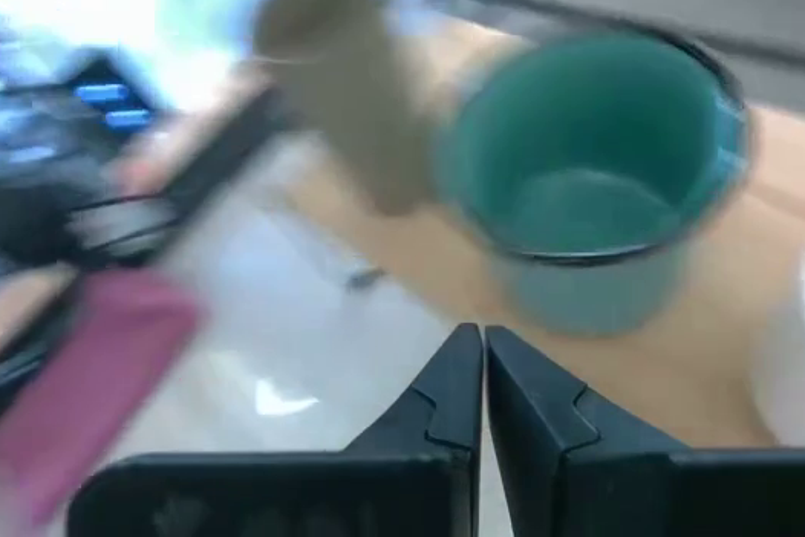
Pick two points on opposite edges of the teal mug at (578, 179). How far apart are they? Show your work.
Physical size ≈ 13.3 cm
Opposite edges: (509, 291), (669, 34)
Size in pixels = √((669 − 509)² + (291 − 34)²) = 303 px
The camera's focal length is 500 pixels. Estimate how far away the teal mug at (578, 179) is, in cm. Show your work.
Depth = focal length × physical size / size in pixels = 500 × 13.3 / 303 = 21.9 cm
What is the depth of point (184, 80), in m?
0.664
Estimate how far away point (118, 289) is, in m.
0.503
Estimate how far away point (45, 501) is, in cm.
42.8
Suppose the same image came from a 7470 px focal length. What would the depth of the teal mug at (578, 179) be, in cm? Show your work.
Depth = focal length × physical size / size in pixels = 7470 × 13.3 / 303 = 327.9 cm
